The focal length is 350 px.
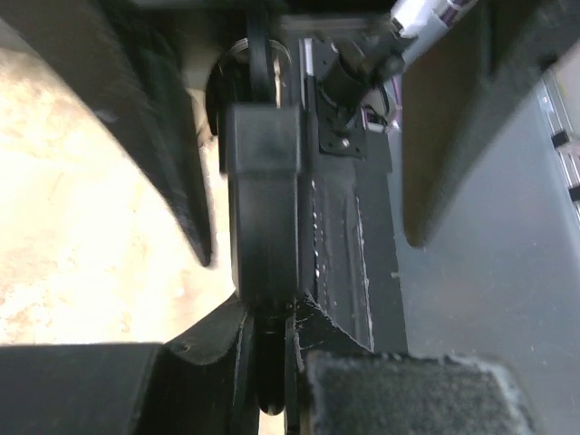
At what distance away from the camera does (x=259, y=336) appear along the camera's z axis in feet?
0.34

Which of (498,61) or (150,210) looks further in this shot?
(150,210)

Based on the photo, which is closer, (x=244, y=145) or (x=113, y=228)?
(x=244, y=145)

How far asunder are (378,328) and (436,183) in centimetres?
32.0

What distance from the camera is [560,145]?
0.67 meters

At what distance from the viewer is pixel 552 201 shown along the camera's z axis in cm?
61.1

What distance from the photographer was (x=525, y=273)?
525 millimetres

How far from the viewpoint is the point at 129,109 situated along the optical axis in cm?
8.9

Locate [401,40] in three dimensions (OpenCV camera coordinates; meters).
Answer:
(0.114, -0.194, 0.377)

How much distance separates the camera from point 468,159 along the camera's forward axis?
11.2 centimetres

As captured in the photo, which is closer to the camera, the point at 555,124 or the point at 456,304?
the point at 456,304

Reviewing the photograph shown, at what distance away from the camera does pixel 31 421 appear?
0.096 feet

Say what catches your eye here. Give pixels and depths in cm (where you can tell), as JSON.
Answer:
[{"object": "key", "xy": [263, 199], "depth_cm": 9.5}, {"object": "metal ring", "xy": [235, 52]}]

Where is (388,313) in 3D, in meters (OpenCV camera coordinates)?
(0.110, 0.110, 0.418)

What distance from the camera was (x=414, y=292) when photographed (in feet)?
1.45

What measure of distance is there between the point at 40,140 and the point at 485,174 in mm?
605

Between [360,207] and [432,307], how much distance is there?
155 millimetres

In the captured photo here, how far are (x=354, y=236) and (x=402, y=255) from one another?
7.1 centimetres
